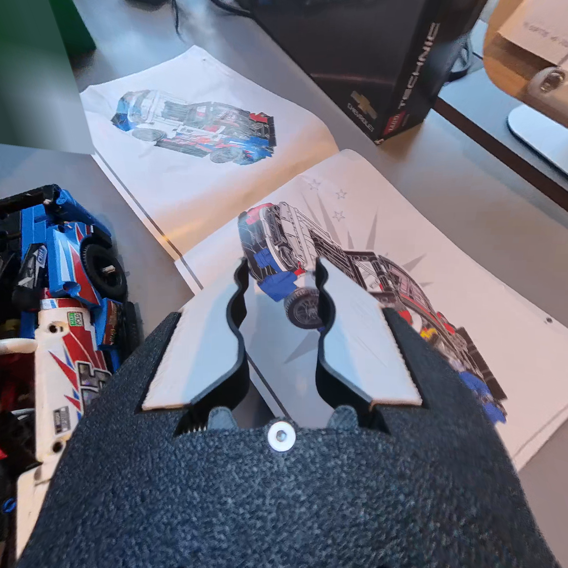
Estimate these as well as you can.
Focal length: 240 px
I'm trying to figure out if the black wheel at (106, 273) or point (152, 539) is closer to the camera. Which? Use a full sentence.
Weighing the black wheel at (106, 273) against point (152, 539) for camera distance, the nearer is point (152, 539).
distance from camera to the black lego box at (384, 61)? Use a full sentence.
The distance between the camera and the black lego box at (384, 61) comes out to 20.1 cm.
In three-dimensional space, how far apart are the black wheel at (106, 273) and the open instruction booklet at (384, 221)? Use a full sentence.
The distance of the black wheel at (106, 273) from the open instruction booklet at (384, 221) is about 23.0 cm.
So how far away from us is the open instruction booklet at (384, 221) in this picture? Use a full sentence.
The distance from the camera to the open instruction booklet at (384, 221) is 20.5 cm.
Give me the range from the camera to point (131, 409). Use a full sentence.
In camera coordinates, point (131, 409) has a depth of 6.0 cm.
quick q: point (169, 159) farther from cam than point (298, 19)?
No.
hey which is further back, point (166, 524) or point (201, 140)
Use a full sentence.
From the camera's viewpoint, the farther of point (166, 524) and point (201, 140) is point (201, 140).
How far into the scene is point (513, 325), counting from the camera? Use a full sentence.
Point (513, 325) has a depth from the camera of 17.7 cm.
